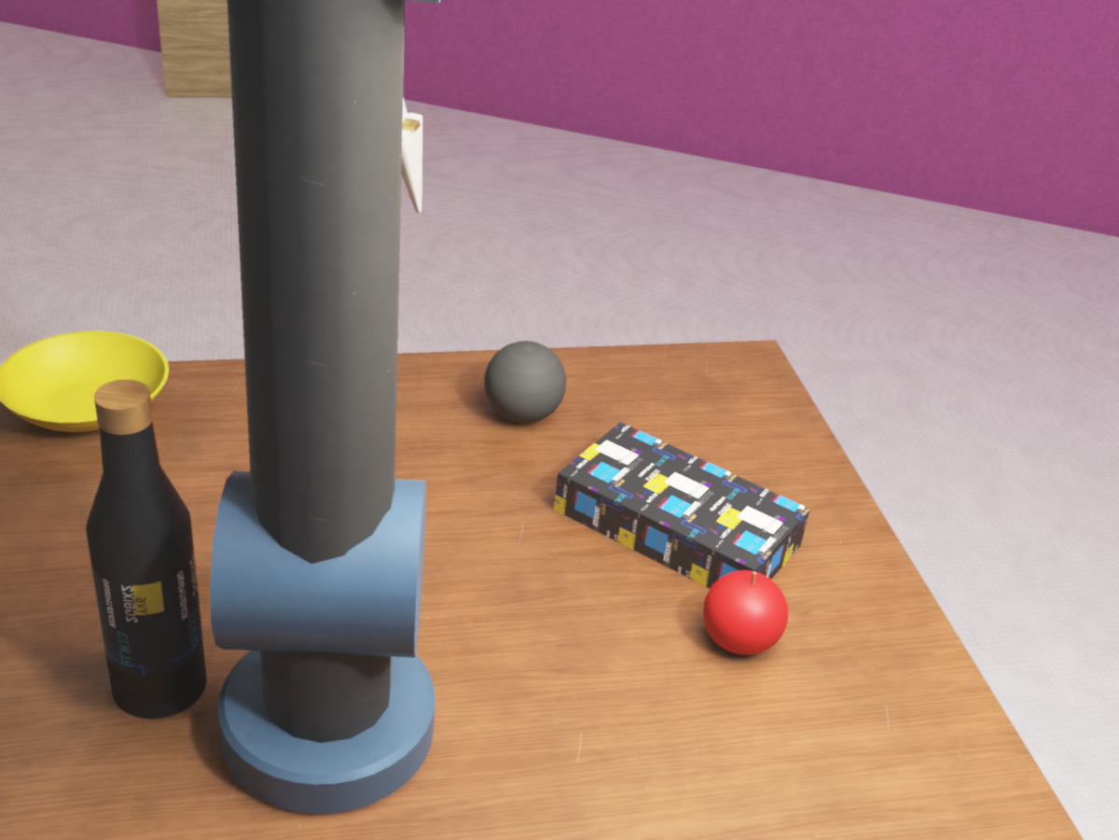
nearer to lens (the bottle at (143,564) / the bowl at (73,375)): The bottle.
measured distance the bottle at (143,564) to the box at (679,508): 41 centimeters.
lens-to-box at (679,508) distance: 100 centimeters.
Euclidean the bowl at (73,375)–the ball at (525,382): 39 centimeters.
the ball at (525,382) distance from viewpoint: 109 centimeters.
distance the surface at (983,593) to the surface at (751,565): 127 centimeters.
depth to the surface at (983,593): 209 centimeters.
